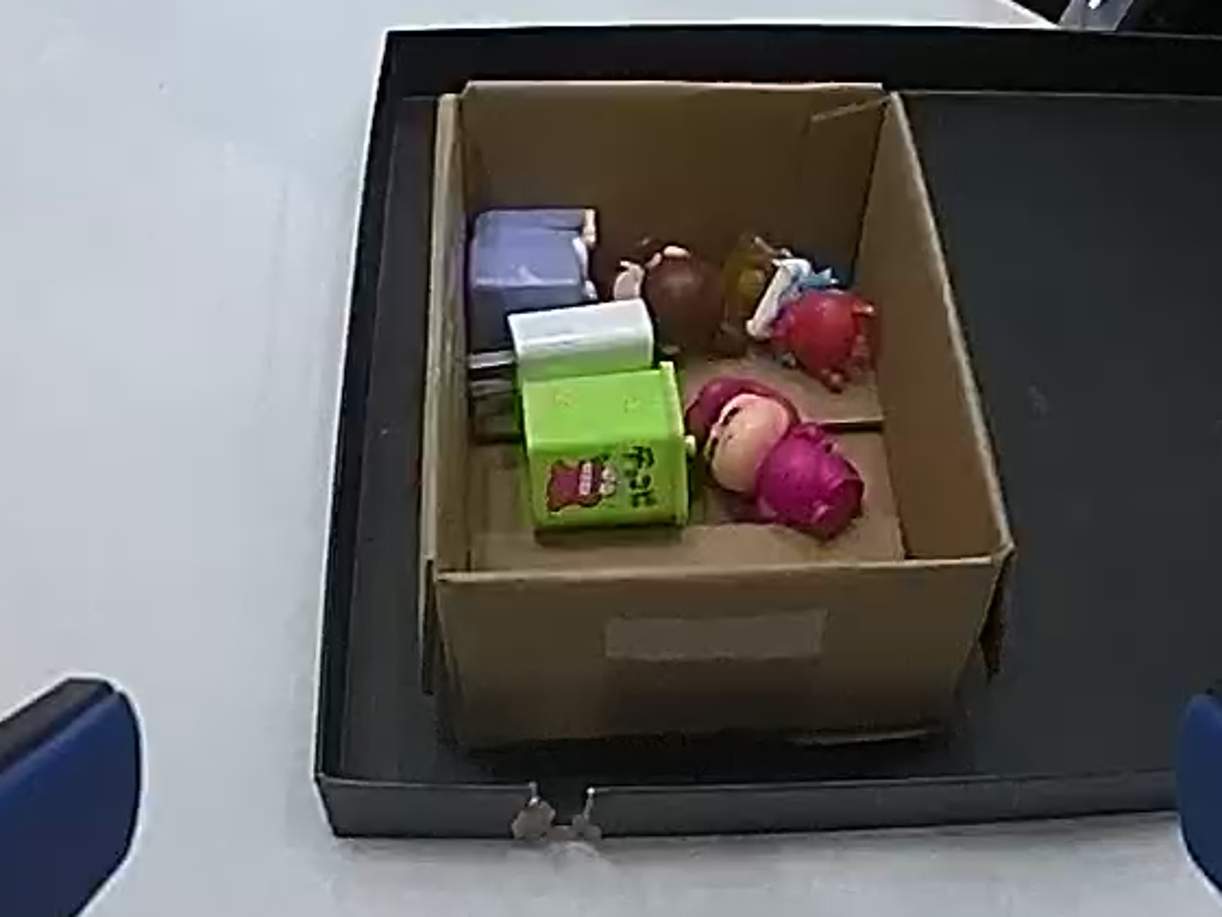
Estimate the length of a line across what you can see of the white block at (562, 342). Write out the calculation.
Actual size ≈ 4.3 cm
Edges: (513, 349), (651, 330)
Size in the image = √((651 - 513)² + (349 - 330)²) = 139 px
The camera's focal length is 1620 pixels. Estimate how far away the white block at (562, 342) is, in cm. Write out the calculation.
Depth = focal length · actual size / size in the image = 1620 · 4.3 / 139 = 50.1 cm
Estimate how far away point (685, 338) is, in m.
0.54
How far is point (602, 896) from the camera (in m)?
0.42
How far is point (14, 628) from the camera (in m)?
0.46
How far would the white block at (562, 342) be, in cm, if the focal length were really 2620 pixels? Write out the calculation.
Depth = focal length · actual size / size in the image = 2620 · 4.3 / 139 = 81.1 cm
